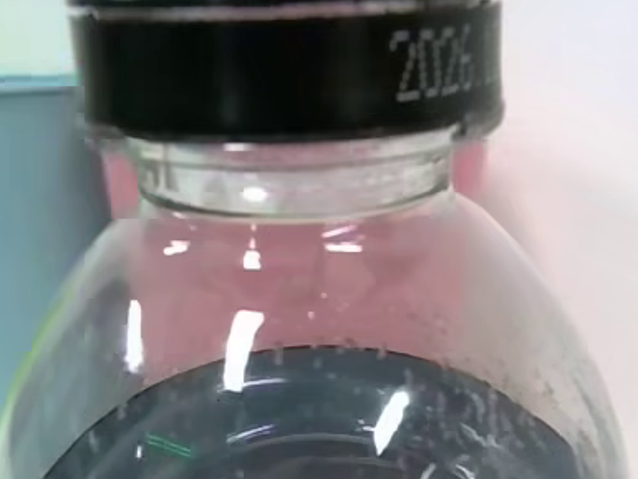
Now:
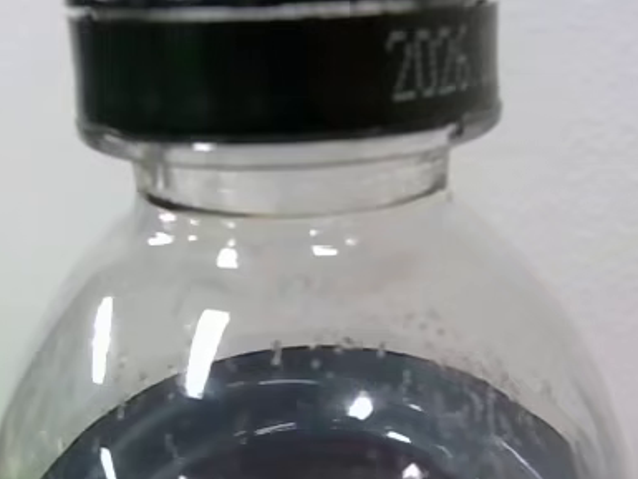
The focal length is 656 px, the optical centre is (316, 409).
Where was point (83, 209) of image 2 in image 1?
out of view
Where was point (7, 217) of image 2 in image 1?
out of view
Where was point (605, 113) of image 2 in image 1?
out of view
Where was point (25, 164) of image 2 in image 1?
out of view
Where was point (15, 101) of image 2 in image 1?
out of view
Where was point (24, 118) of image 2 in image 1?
out of view
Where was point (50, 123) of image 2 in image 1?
out of view
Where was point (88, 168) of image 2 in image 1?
out of view
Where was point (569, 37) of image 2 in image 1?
out of view
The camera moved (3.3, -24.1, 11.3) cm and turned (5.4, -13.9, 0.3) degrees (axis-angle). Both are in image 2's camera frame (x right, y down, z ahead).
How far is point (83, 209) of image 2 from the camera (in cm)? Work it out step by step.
Match in image 1: out of view, so can't triangulate
Depth by eye ~ 28.1 cm
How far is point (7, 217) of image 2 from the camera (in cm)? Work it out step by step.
Match in image 1: out of view, so can't triangulate
Depth by eye ~ 31.5 cm
